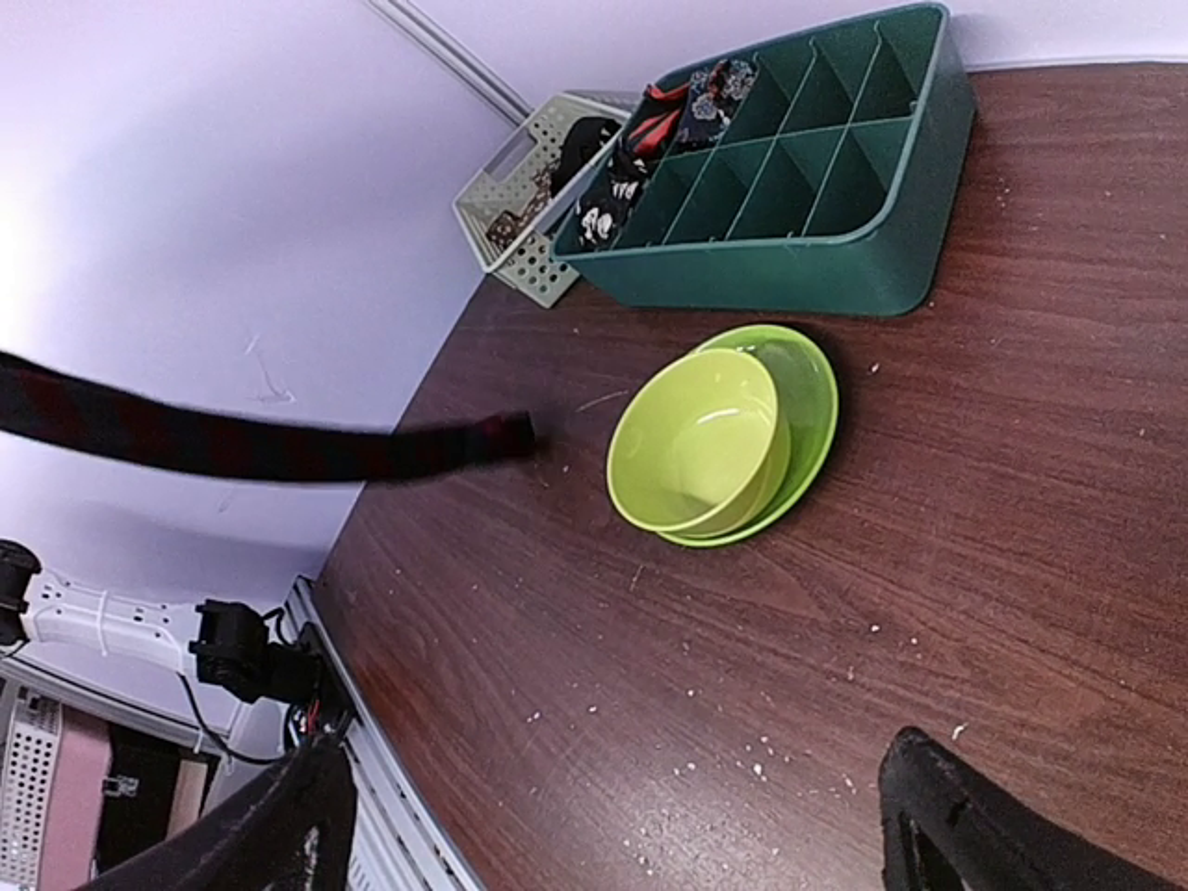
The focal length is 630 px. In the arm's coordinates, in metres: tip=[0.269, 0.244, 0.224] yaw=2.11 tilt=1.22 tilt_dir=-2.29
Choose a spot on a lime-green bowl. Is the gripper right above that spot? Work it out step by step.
Lime-green bowl: pixel (698, 446)
Where the gripper would land: (929, 803)
Error right in the picture ~ -0.084 m
Error up in the picture ~ 0.228 m
Picture right, in the arm's axes = (cos(yaw), sin(yaw)) = (cos(2.11), sin(2.11)) = (-0.513, 0.858)
Picture up, in the arm's axes = (-sin(yaw), cos(yaw)) = (-0.858, -0.513)
Move = error right * picture right + error up * picture up = -0.084 * (-0.513, 0.858) + 0.228 * (-0.858, -0.513) = (-0.153, -0.189) m
Target = tip + move = (0.269, 0.244) + (-0.153, -0.189) = (0.116, 0.055) m
Distance to move = sqrt((-0.153)**2 + (-0.189)**2) = 0.243 m
Lined up (within 0.02 m)? 0.243 >= 0.02, so no
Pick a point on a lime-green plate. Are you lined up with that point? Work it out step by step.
Lime-green plate: pixel (802, 372)
Where the gripper would land: (929, 803)
Error right in the picture ~ -0.005 m
Error up in the picture ~ 0.242 m
Picture right, in the arm's axes = (cos(yaw), sin(yaw)) = (cos(2.11), sin(2.11)) = (-0.513, 0.858)
Picture up, in the arm's axes = (-sin(yaw), cos(yaw)) = (-0.858, -0.513)
Move = error right * picture right + error up * picture up = -0.005 * (-0.513, 0.858) + 0.242 * (-0.858, -0.513) = (-0.205, -0.128) m
Target = tip + move = (0.269, 0.244) + (-0.205, -0.128) = (0.064, 0.116) m
Distance to move = sqrt((-0.205)**2 + (-0.128)**2) = 0.242 m
Lined up (within 0.02 m)? 0.242 >= 0.02, so no
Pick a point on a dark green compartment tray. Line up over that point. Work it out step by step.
Dark green compartment tray: pixel (819, 208)
Where the gripper would land: (929, 803)
Error right in the picture ~ 0.051 m (as if seen from straight overhead; perspective puts the point's pixel left of the landing spot)
Error up in the picture ~ 0.305 m
Picture right, in the arm's axes = (cos(yaw), sin(yaw)) = (cos(2.11), sin(2.11)) = (-0.513, 0.858)
Picture up, in the arm's axes = (-sin(yaw), cos(yaw)) = (-0.858, -0.513)
Move = error right * picture right + error up * picture up = 0.051 * (-0.513, 0.858) + 0.305 * (-0.858, -0.513) = (-0.288, -0.113) m
Target = tip + move = (0.269, 0.244) + (-0.288, -0.113) = (-0.019, 0.131) m
Distance to move = sqrt((-0.288)**2 + (-0.113)**2) = 0.309 m
Lined up to begin with (within 0.02 m)? 0.309 >= 0.02, so no
